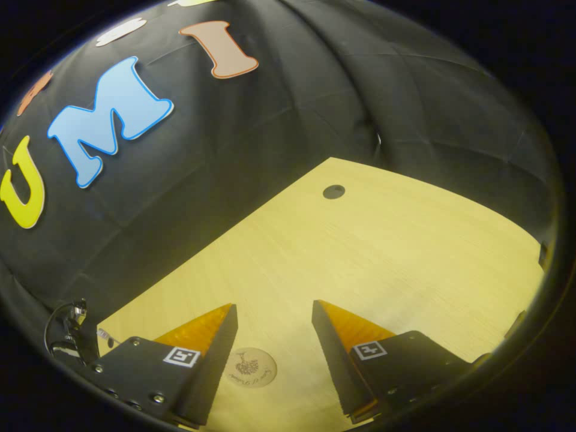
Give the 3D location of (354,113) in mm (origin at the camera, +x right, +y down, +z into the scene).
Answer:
(227, -381, 539)

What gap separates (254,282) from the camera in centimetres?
33.7

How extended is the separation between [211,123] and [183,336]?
1.591 ft

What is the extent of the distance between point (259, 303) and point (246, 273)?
0.083 meters

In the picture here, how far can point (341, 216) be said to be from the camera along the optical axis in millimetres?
396

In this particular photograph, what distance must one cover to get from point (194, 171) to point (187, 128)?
124 mm

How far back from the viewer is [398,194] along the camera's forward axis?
376mm

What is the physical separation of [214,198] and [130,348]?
1.572 ft

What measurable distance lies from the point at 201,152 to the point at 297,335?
18.52 inches

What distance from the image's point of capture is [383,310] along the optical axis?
0.215 metres

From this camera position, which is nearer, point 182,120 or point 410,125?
point 182,120

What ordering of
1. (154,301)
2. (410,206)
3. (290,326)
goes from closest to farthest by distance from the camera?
(290,326), (410,206), (154,301)

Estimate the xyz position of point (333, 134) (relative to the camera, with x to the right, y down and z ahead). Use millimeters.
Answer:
(156, -305, 595)

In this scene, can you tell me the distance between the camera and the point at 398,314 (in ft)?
0.661

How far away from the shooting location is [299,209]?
0.467m

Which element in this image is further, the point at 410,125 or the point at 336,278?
the point at 410,125

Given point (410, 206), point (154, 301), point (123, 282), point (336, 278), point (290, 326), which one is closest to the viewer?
point (290, 326)

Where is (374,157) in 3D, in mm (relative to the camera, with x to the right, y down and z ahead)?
(317, -246, 649)

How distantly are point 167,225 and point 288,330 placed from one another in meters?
0.421

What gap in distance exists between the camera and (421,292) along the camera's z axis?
210 millimetres

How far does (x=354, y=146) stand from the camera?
624 millimetres

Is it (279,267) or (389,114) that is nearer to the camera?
(279,267)

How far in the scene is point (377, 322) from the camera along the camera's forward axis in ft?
0.670
